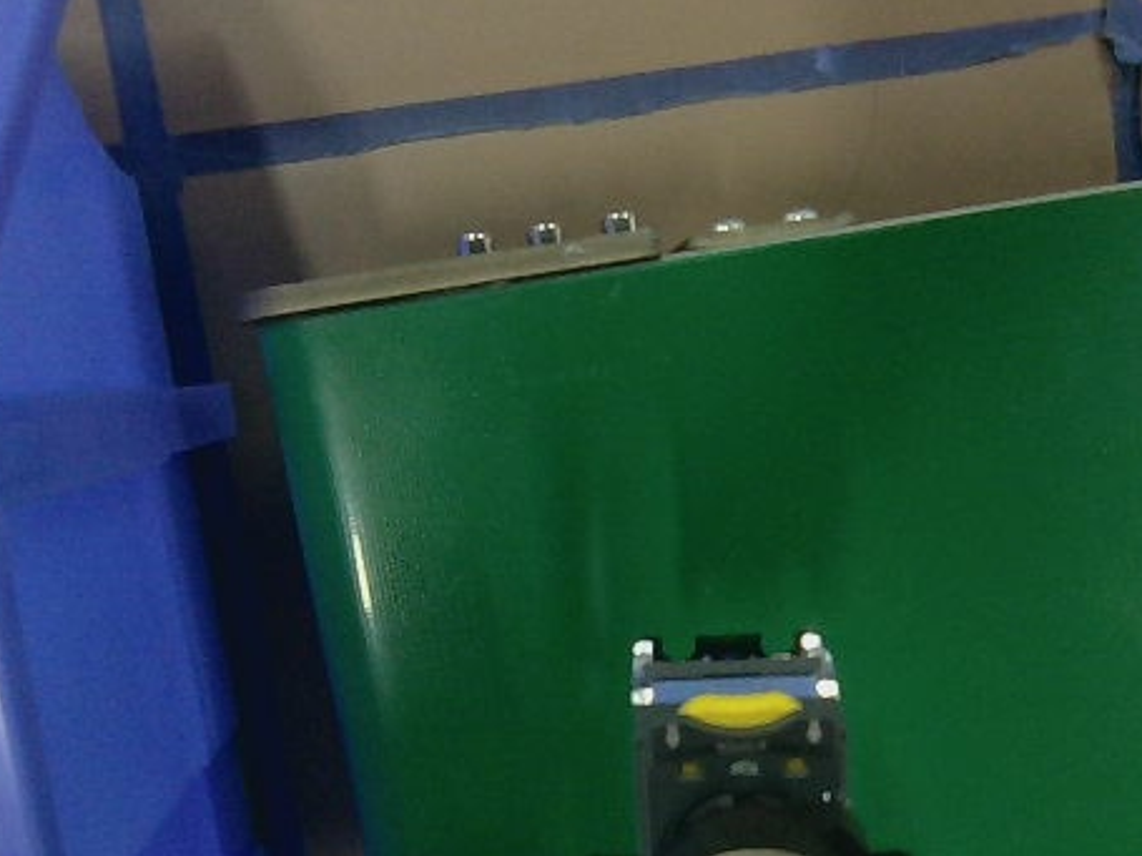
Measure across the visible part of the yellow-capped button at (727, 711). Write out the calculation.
True span: about 1.7 cm
Edges: (681, 713), (801, 709)
Span in the image = sqrt((801 - 681)^2 + (713 - 709)^2) = 120 px
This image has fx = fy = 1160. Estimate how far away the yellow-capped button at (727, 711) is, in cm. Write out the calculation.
Depth = focal length * true span / span in the image = 1160 * 1.7 / 120 = 16.4 cm
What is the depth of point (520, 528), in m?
0.225
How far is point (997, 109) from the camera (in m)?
0.296
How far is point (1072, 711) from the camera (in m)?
0.240
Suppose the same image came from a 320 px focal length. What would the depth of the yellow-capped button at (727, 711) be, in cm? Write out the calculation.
Depth = focal length * true span / span in the image = 320 * 1.7 / 120 = 4.5 cm
